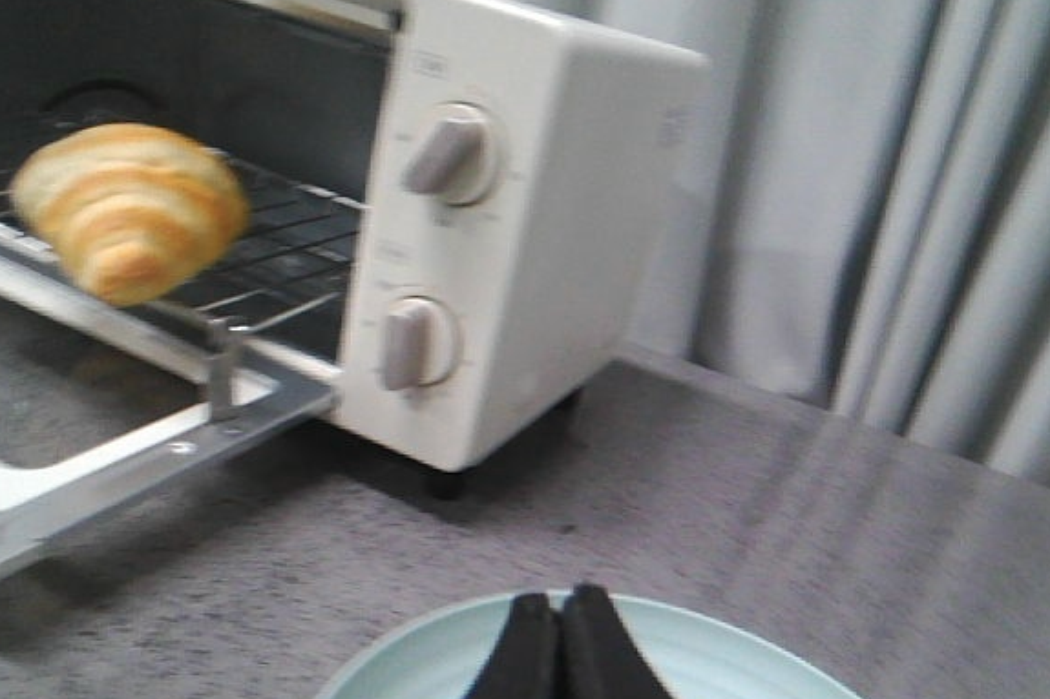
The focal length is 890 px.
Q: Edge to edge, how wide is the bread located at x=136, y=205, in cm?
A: 7.2 cm
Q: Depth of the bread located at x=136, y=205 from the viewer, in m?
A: 0.332 m
